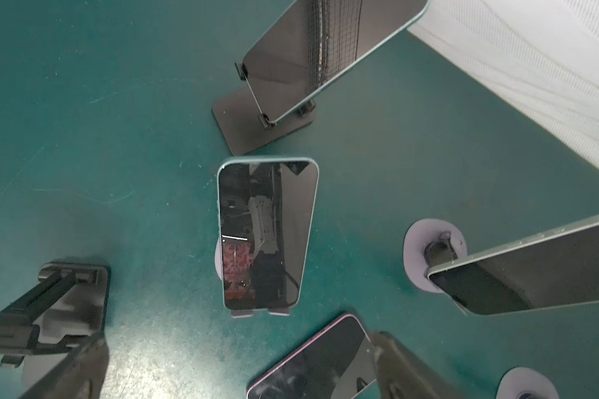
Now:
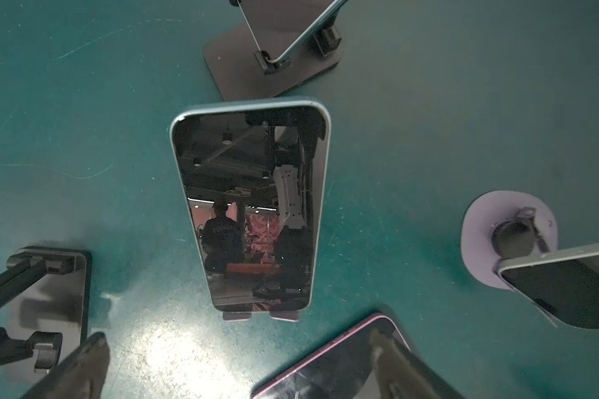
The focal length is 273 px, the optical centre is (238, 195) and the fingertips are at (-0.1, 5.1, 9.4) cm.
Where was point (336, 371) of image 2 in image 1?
[316, 362]
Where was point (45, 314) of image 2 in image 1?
[67, 322]
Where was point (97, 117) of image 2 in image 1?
[120, 153]
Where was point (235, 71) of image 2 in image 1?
[234, 122]
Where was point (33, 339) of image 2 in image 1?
[64, 340]
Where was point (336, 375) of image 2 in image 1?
[316, 365]
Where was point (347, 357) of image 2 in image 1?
[324, 349]
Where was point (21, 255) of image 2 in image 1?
[50, 268]
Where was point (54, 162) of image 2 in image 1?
[80, 189]
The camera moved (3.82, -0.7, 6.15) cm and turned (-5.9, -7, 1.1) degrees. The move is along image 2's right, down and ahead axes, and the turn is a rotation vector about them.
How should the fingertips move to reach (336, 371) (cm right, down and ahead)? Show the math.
In image 1: (316, 362)
Lens distortion: small
With the camera's turn undone = (316, 362) rotated by (5.9, 7, -1.1) degrees = (351, 330)
Disparity in y = 330 - 371 = -41 px
Pixels from centre = 330 - 195 = 135 px
Depth = (focal length * move down - pixels from centre * move ahead) / disparity = (273 * (-0.7) - 135 * 6.15) / (-41) = (-191.1 - 830.25) / (-41) = -1021.35 / (-41) = 24.9 cm
Right of the camera ≈ 9.0 cm
Down from the camera ≈ 15.0 cm
Offset = (right, down, depth) - fingertips = (9.0, 15.0, 24.9) - (-0.1, 5.1, 9.4) = (9.1, 9.9, 15.5) cm
Would closing now pinch that exact spot? no
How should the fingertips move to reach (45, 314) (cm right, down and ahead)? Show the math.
In image 1: (67, 322)
Lens distortion: small
With the camera's turn undone = (67, 322) rotated by (5.9, 7, -1.1) degrees = (118, 285)
Disparity in x = 118 - 45 = 73 px
Pixels from centre = 118 - 238 = -120 px
Depth = (focal length * move right - pixels from centre * move ahead) / disparity = (273 * 3.82 - (-120) * 6.15) / 73 = (1042.86 - (-738)) / 73 = 1780.86 / 73 = 24.4 cm
Right of the camera ≈ -17.3 cm
Down from the camera ≈ 10.0 cm
Offset = (right, down, depth) - fingertips = (-17.3, 10.0, 24.4) - (-0.1, 5.1, 9.4) = (-17.2, 4.9, 15.0) cm
Would closing now pinch that exact spot? no
